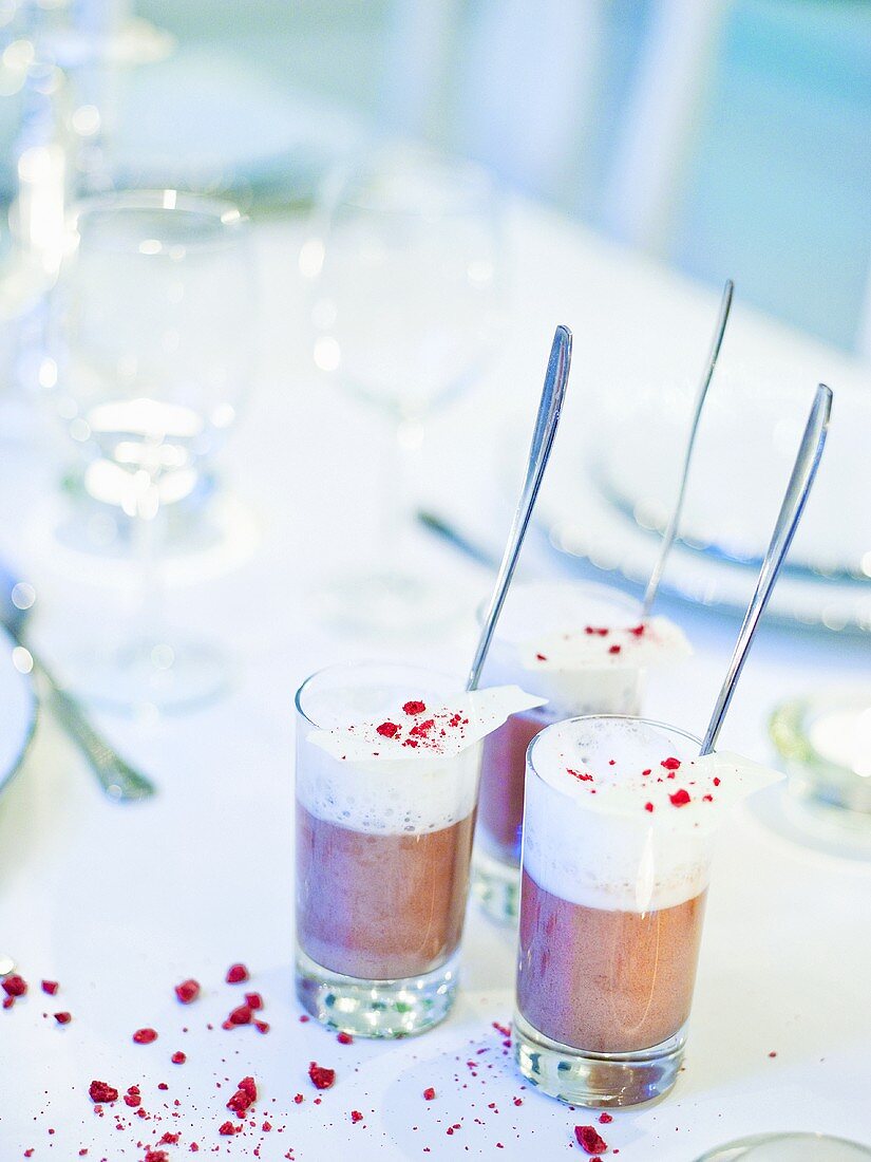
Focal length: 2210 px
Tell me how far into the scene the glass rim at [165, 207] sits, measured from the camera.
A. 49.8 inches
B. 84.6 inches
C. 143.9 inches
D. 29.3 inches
D.
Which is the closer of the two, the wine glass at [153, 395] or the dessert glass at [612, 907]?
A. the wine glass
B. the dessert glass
B.
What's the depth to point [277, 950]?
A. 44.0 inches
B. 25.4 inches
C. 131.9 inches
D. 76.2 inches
B.
